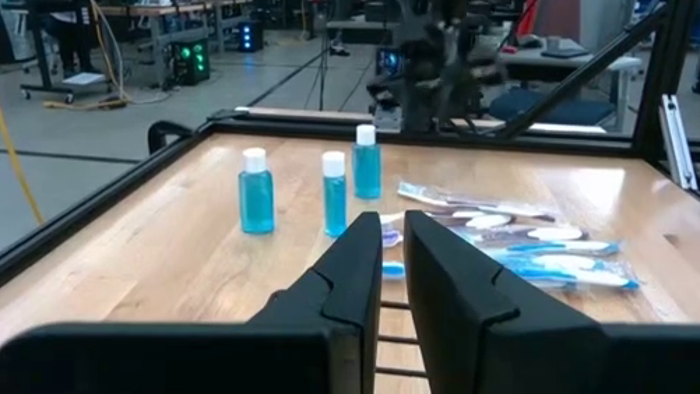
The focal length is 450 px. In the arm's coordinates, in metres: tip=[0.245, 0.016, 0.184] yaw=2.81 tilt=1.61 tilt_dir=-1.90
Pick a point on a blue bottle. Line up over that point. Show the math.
Blue bottle: pixel (254, 179)
Where the gripper would land: below the picture
Offset right in the picture ≈ -0.104 m
Offset up in the picture ≈ 0.333 m
Picture right, in the arm's axes = (cos(yaw), sin(yaw)) = (cos(2.81), sin(2.81)) = (-0.946, 0.326)
Picture up, in the arm's axes = (-sin(yaw), cos(yaw)) = (-0.326, -0.946)
Move = offset right × picture right + offset up × picture up = -0.104 × (-0.946, 0.326) + 0.333 × (-0.326, -0.946) = (-0.010, -0.349) m
Goal = tip + move = (0.245, 0.016) + (-0.010, -0.349) = (0.235, -0.333) m
Distance to move = √((-0.010)² + (-0.349)²) = 0.349 m
Lined up before the move (within 0.02 m)? 0.349 ≥ 0.02, so no
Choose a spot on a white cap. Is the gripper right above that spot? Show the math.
White cap: pixel (333, 157)
Where the gripper would land: below the picture
Offset right in the picture ≈ -0.024 m
Offset up in the picture ≈ 0.331 m
Picture right, in the arm's axes = (cos(yaw), sin(yaw)) = (cos(2.81), sin(2.81)) = (-0.946, 0.326)
Picture up, in the arm's axes = (-sin(yaw), cos(yaw)) = (-0.326, -0.946)
Move = offset right × picture right + offset up × picture up = -0.024 × (-0.946, 0.326) + 0.331 × (-0.326, -0.946) = (-0.085, -0.321) m
Goal = tip + move = (0.245, 0.016) + (-0.085, -0.321) = (0.160, -0.305) m
Distance to move = √((-0.085)² + (-0.321)²) = 0.332 m
Lined up (within 0.02 m)? 0.332 ≥ 0.02, so no
